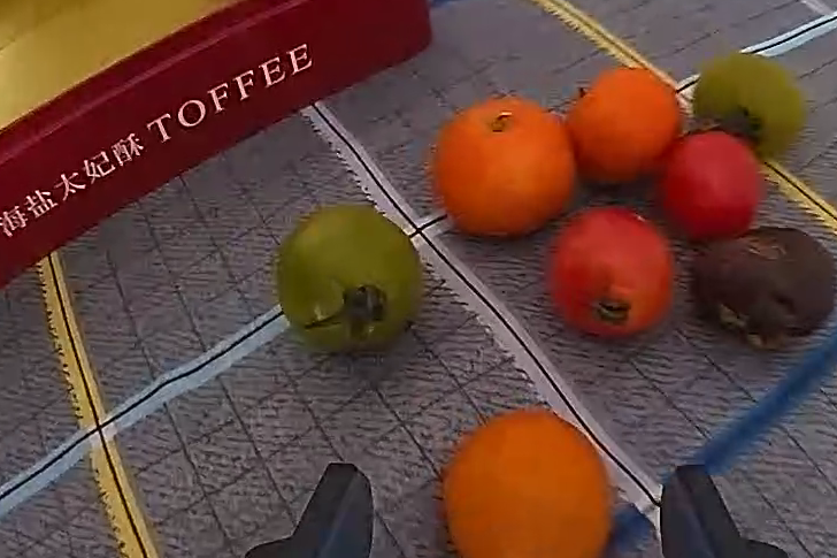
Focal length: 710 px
(1) Looking at this photo directly, which side of the picture is the red fruit near column 708, row 196 on, left or right?
Solution: right
(2) If the picture were reflected across its vertical centre line, is the green fruit near column 351, row 279 then to the left or right of the red fruit near column 708, row 196?
Solution: right
(3) If the dark brown fruit near column 766, row 283 slides right in the image, does the sideways gap between it and the green fruit near column 351, row 279 get smaller?
Solution: no
(4) If this image were projected onto a see-through screen, is the dark brown fruit near column 766, row 283 on the right or left for viewers behind the screen?
Solution: left
